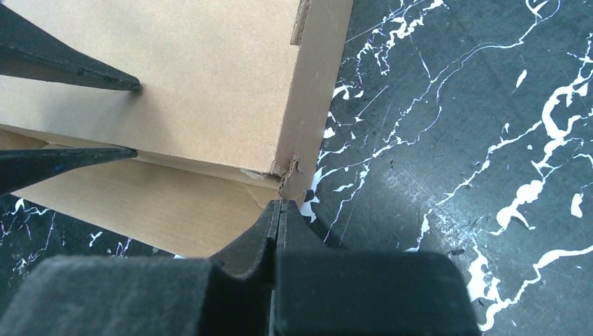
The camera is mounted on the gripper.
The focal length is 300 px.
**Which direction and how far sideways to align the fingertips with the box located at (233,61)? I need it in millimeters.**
Left 22 millimeters.

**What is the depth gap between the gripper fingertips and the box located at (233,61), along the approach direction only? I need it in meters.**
0.052 meters.

